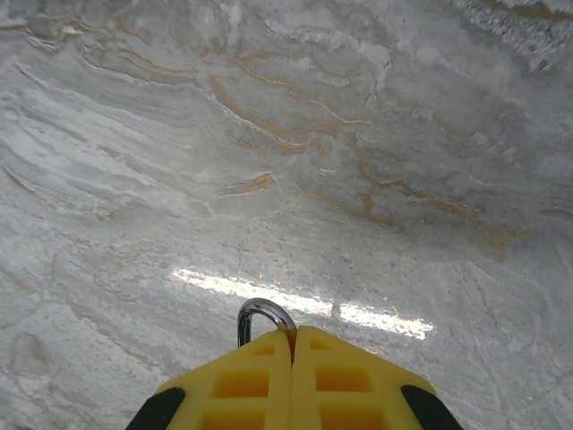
Which has more distance from the camera: the surface at 278,70 or the surface at 50,201?
A. the surface at 278,70
B. the surface at 50,201
Answer: B
Is the camera closer to the surface at 373,56 than to the surface at 155,322?
A. No
B. Yes
Answer: B
Report the depth value at the surface at 72,194.
A. 0.07 m
B. 0.18 m
C. 0.11 m
D. 0.04 m
Answer: B
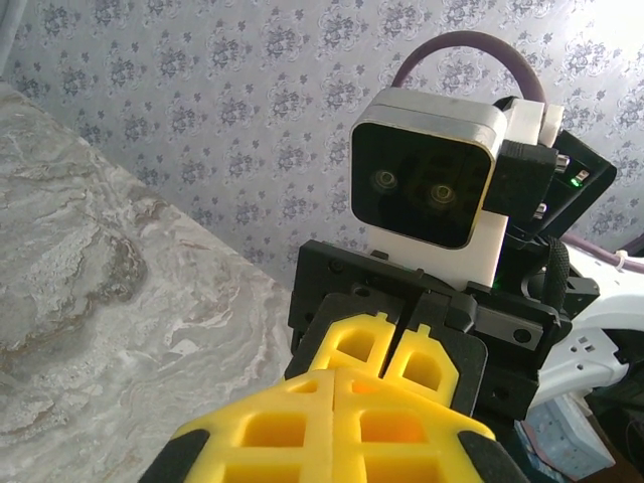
Which has more distance from the camera: the surface at 603,299 or the surface at 230,424?
A. the surface at 230,424
B. the surface at 603,299
Answer: B
Is the camera closer to the surface at 346,360 than to the surface at 284,266?
A. Yes
B. No
Answer: A
Report the depth value at the surface at 590,104.
A. 0.57 m
B. 1.10 m
Answer: A
